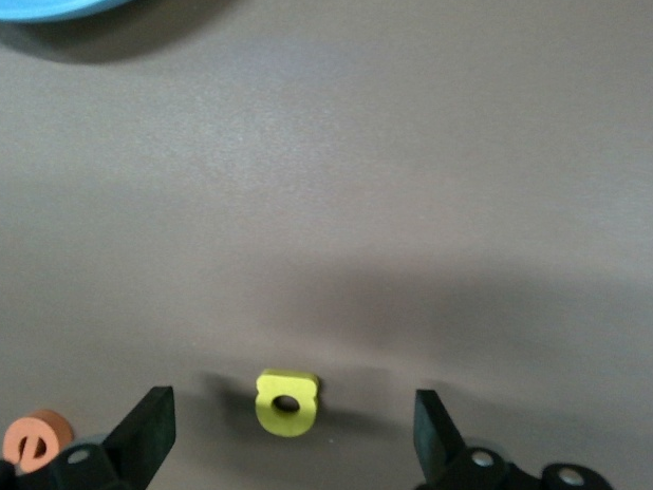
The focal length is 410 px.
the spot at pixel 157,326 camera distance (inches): 7
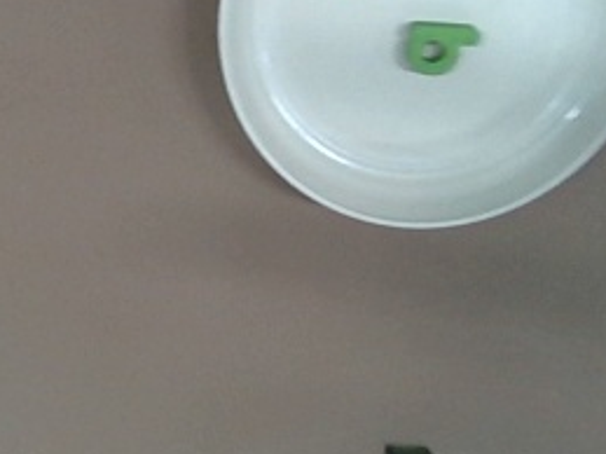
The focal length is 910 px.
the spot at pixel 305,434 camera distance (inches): 21
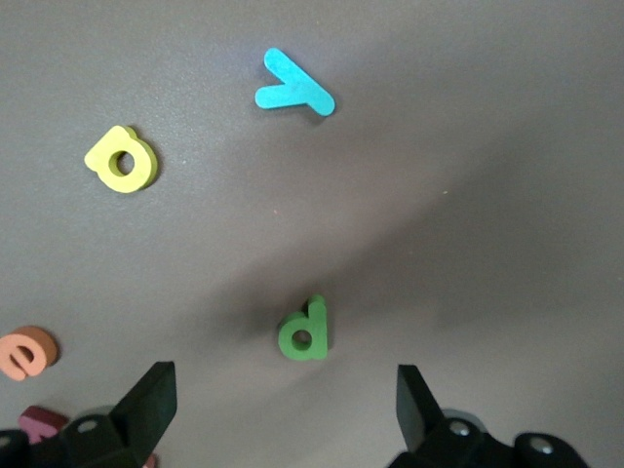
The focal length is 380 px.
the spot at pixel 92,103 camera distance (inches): 6
